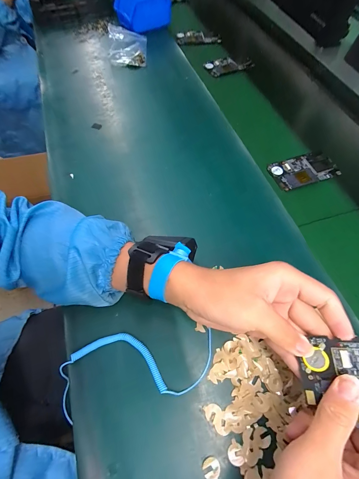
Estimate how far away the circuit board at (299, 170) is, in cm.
43.0
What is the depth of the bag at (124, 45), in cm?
58.9
